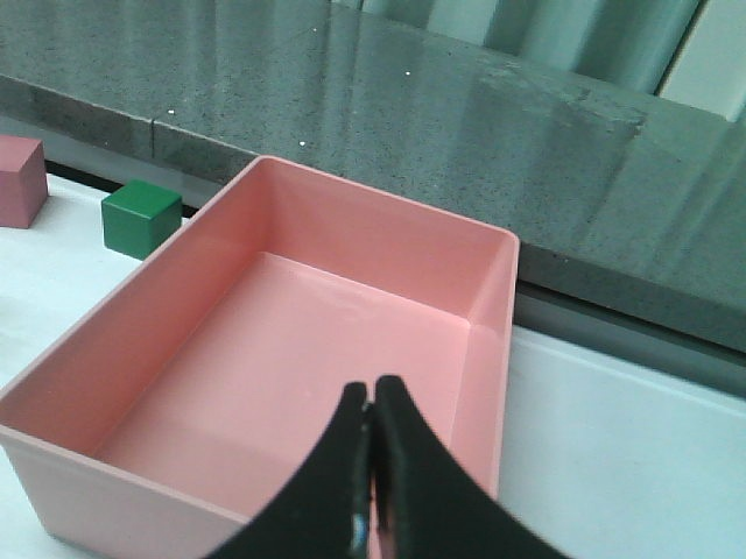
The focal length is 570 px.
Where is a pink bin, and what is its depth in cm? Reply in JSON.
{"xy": [490, 351], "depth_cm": 41.9}
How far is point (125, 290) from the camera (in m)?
0.344
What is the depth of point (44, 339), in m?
0.426
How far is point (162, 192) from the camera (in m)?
0.520
